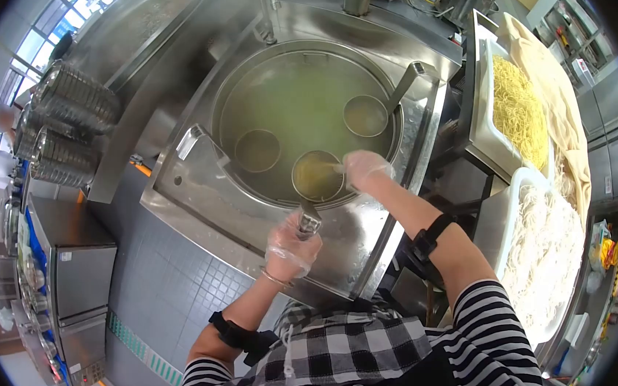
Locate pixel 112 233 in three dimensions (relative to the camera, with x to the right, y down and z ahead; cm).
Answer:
(-137.2, 28.0, 111.8)

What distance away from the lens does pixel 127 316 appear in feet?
3.329

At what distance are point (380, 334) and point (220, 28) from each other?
3.541 feet

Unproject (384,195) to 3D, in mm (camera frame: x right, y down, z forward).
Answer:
(126, 3, 363)

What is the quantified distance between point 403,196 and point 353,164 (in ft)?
0.394

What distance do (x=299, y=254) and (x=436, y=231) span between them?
20.1 centimetres

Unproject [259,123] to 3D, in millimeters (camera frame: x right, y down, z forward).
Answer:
(-144, -203, 629)

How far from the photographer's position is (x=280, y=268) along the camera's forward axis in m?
0.311

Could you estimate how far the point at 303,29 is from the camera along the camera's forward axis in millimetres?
651

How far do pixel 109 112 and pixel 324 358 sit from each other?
0.802 meters

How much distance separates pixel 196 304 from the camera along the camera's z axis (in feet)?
3.804

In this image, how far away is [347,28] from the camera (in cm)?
55.5

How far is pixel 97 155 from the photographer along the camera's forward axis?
1.596 feet

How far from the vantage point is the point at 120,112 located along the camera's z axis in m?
0.505

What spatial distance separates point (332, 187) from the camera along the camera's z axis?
1.929ft

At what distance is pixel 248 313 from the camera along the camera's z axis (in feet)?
0.947

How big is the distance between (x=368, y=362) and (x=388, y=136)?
1.751 ft
